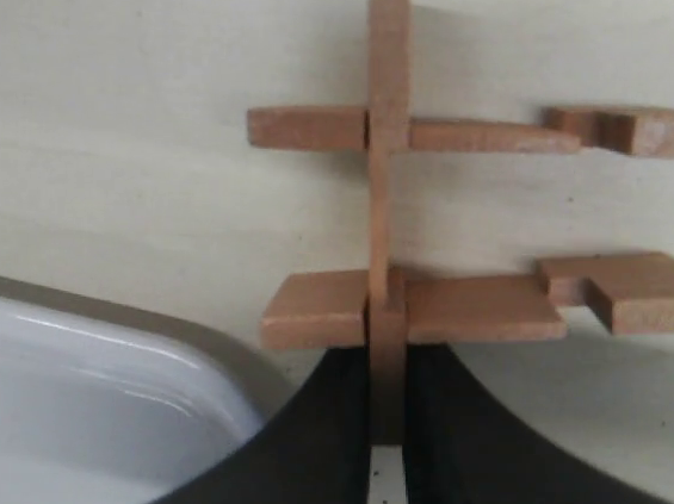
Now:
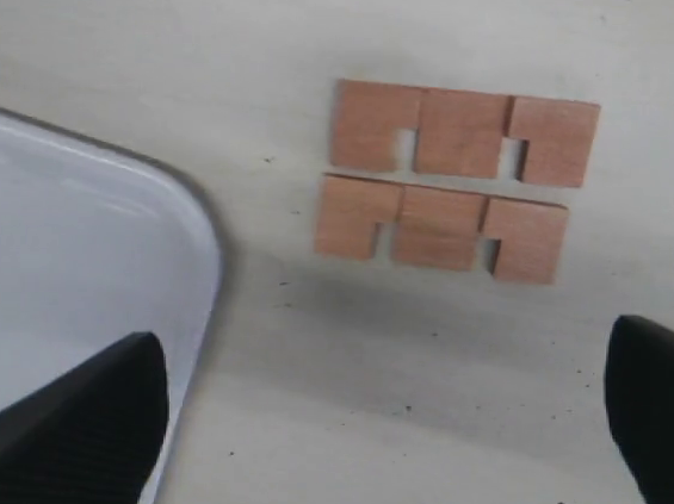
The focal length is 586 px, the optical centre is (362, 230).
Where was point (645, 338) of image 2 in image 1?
on the gripper
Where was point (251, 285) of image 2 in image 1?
hidden
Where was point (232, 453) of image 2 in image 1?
out of view
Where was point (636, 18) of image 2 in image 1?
out of view
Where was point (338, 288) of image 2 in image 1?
hidden
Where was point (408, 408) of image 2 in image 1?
out of view
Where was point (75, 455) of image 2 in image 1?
on the gripper
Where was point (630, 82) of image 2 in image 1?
out of view
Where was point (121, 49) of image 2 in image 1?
[120, 173]
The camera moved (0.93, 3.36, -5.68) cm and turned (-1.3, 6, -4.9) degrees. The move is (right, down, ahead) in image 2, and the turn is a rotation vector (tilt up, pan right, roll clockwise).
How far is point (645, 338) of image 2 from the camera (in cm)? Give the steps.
Same point in image 1: it moves with the camera, so can't triangulate
Depth ≈ 10.5 cm
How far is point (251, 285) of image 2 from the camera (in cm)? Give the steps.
Same point in image 1: hidden, so can't triangulate
Depth ≈ 18.8 cm
